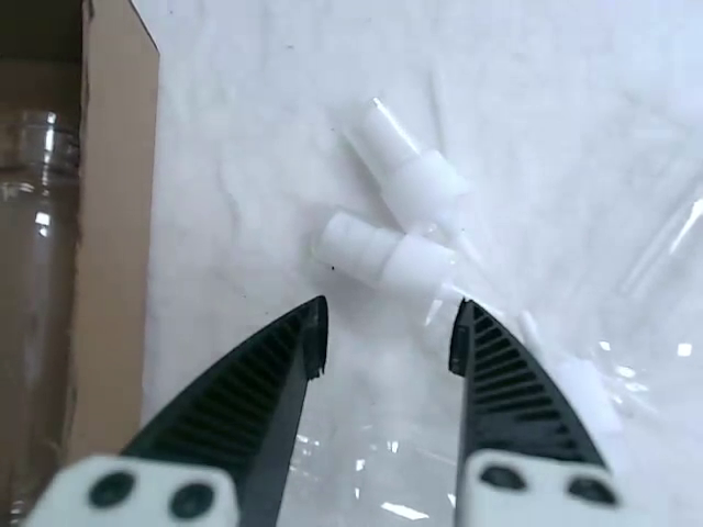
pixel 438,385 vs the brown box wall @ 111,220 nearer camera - the brown box wall @ 111,220
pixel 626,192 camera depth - 18.1 cm
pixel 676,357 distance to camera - 17.2 cm
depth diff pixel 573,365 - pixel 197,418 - 6.9 cm
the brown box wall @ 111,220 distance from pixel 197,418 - 6.4 cm
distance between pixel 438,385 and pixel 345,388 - 3.1 cm
